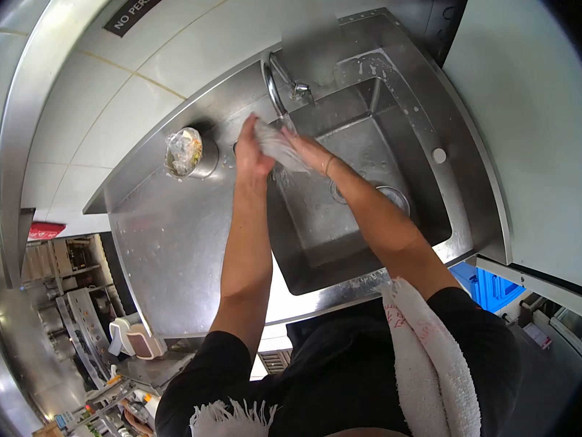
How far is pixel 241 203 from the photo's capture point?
0.421 metres

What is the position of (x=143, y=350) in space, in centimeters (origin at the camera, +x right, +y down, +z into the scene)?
(-106.2, 97.6, 116.0)

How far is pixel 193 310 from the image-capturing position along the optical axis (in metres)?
0.737

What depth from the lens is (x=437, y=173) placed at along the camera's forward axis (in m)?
0.510

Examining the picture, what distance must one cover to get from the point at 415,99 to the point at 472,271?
0.758 meters

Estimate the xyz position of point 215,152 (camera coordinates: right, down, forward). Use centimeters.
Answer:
(-23.9, -21.2, 66.2)

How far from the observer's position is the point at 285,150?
0.482 m

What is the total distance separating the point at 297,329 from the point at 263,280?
1.170 ft

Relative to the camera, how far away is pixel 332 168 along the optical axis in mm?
465

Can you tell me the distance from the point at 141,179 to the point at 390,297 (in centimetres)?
93.9

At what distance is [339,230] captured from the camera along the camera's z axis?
0.903 metres

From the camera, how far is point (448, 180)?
1.646 feet

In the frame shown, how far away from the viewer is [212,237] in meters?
0.697

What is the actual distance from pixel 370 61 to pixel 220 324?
77.5 centimetres

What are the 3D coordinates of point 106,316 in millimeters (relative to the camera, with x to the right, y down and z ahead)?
(-2209, 1194, 1816)

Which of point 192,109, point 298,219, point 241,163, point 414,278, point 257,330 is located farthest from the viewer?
point 298,219

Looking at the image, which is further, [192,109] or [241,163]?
[192,109]

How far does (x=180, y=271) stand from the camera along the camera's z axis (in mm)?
740

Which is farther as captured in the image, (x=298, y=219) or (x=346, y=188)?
(x=298, y=219)

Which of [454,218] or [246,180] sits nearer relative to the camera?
[246,180]

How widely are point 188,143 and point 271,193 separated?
0.405 m

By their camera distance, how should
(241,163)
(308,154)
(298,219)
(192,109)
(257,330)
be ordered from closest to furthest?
(257,330), (241,163), (308,154), (192,109), (298,219)

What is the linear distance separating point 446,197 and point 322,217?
1.637ft
